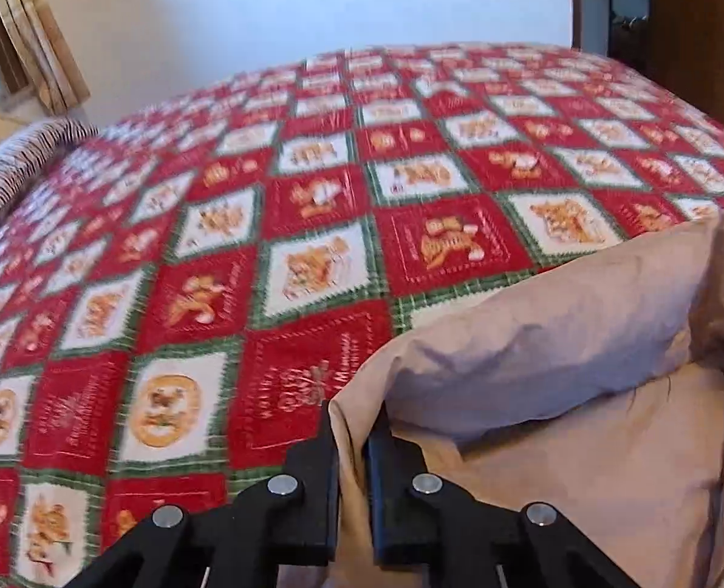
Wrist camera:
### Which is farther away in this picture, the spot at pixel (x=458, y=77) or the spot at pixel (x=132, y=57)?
the spot at pixel (x=132, y=57)

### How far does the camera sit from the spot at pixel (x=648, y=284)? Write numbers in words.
thirteen centimetres

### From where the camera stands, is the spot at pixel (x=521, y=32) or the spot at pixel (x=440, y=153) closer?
the spot at pixel (x=440, y=153)

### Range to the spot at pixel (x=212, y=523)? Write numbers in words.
six centimetres

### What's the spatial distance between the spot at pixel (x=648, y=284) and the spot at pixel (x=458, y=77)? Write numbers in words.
fifty-eight centimetres

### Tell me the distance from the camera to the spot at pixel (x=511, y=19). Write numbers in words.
one hundred thirty-eight centimetres

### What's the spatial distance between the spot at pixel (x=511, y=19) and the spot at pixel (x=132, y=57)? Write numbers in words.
one hundred eighty-three centimetres

